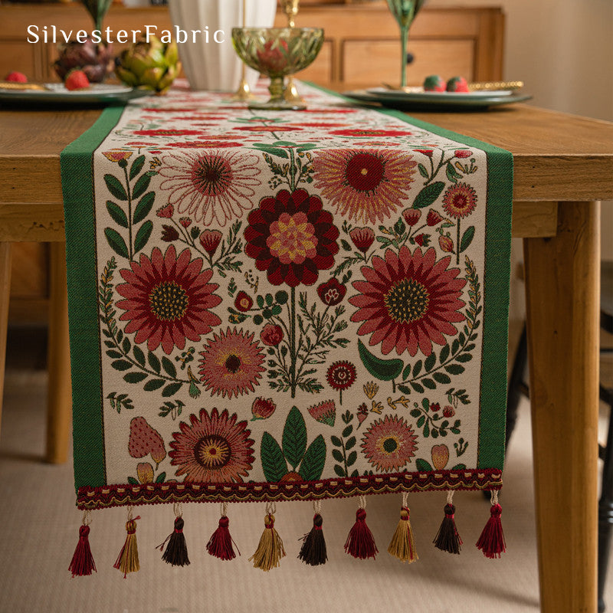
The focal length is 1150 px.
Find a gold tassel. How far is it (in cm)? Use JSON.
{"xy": [129, 549], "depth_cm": 92.5}
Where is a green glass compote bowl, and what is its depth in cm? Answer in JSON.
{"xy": [277, 57], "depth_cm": 118.6}
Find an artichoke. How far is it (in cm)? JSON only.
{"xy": [149, 65], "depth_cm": 137.7}
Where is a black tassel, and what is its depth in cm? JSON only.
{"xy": [314, 544], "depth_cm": 94.3}
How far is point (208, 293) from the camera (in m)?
0.88
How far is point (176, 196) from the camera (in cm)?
86.2
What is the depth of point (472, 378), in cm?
91.6
